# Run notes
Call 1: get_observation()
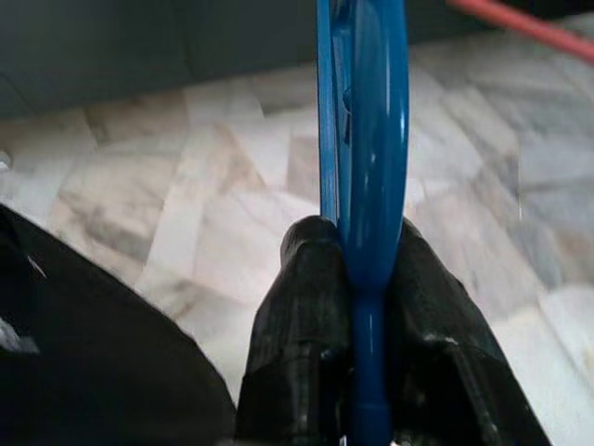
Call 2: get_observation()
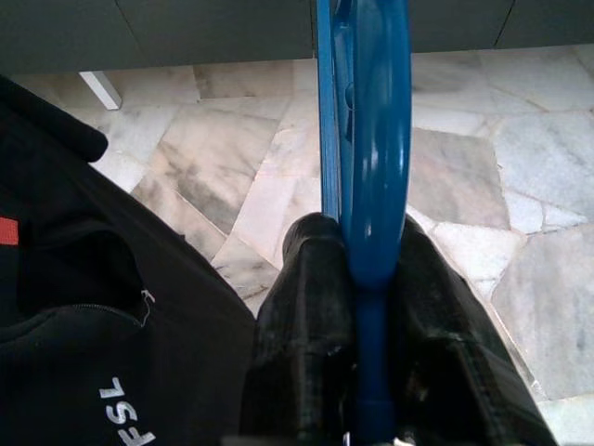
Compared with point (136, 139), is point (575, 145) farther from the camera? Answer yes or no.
No
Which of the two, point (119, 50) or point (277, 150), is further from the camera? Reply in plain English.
point (277, 150)
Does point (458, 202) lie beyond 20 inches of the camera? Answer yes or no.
Yes
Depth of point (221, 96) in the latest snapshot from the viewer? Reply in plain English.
43.4 inches or so.
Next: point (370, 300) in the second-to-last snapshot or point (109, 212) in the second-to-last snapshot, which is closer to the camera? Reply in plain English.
Point (370, 300) in the second-to-last snapshot, I think.
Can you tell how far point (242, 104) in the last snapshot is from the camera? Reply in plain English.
Somewhere near 42.6 inches.
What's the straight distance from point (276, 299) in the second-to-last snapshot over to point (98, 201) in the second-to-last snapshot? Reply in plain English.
42.6 inches or so.
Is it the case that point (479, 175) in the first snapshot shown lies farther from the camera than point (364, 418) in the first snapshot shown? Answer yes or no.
Yes
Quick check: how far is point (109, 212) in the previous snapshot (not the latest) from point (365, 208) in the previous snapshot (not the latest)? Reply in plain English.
About 41.5 inches.
